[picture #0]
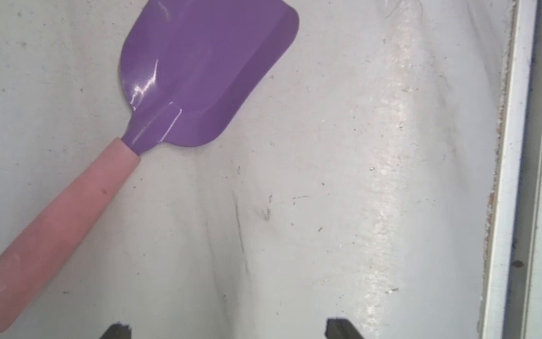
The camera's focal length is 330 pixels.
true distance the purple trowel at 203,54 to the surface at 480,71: 13.9 cm
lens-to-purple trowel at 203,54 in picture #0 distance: 16.5 cm
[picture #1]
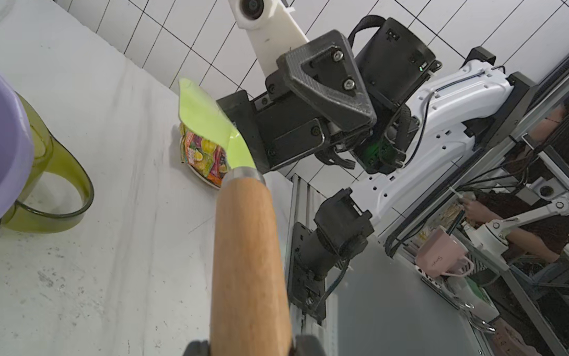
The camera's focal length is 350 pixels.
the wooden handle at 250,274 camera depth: 10.0 cm
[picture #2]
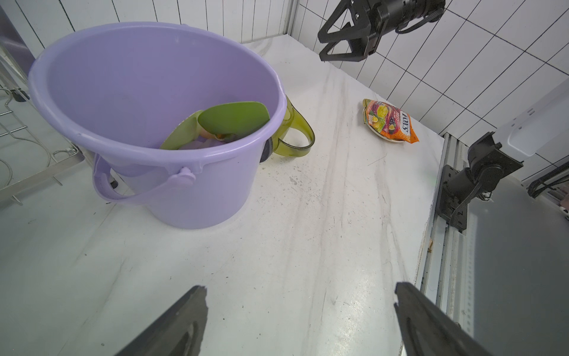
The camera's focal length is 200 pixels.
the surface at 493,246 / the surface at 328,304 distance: 43.1 cm
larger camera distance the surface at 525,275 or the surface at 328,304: the surface at 525,275
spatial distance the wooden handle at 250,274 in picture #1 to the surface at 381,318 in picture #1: 65.3 cm
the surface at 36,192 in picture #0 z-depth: 16.3 cm
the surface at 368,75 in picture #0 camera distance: 18.0 cm
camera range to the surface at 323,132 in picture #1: 25.7 cm
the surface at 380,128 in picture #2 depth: 53.5 cm
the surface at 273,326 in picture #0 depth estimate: 17.5 cm
